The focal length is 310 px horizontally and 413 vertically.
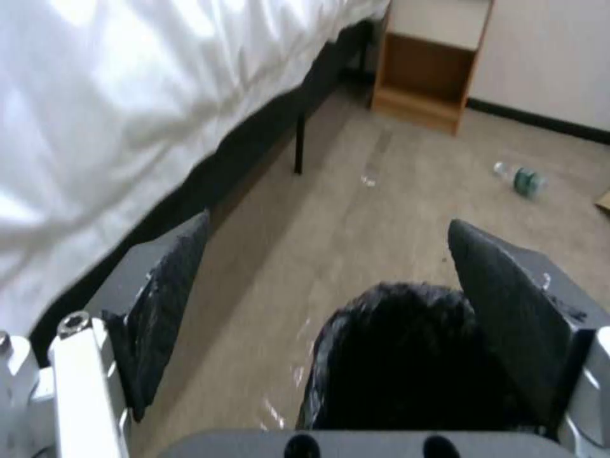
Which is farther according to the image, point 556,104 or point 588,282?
point 556,104

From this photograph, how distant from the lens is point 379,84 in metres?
1.457

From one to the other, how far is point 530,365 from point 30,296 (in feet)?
0.984

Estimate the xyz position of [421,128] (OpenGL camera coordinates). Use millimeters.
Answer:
(504, 319, -1317)

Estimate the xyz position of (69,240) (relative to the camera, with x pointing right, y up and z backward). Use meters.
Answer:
(-0.186, -0.007, -0.244)

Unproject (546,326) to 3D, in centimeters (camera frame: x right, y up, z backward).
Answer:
(6.8, -2.0, -8.6)

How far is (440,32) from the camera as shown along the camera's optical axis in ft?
4.171

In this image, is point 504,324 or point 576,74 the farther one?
point 576,74

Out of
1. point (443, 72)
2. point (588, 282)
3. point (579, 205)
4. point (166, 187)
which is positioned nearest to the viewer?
point (166, 187)

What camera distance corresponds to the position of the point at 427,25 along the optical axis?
1277mm

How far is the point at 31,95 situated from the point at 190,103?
160 mm

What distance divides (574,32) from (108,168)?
1.945 meters

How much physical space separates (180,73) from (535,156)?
1.472 m

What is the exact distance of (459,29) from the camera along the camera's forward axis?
1247 mm

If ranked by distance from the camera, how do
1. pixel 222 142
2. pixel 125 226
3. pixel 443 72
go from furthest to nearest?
pixel 443 72, pixel 222 142, pixel 125 226

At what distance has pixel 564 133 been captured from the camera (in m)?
1.512

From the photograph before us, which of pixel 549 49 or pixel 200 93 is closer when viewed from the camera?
pixel 200 93

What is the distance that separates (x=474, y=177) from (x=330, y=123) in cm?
55.1

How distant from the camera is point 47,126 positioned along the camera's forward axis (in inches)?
8.23

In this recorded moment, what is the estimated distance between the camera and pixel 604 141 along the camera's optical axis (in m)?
1.493

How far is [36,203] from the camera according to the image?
0.697 feet

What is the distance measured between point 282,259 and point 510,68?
1.527 meters

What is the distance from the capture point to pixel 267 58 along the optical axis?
1.629 feet
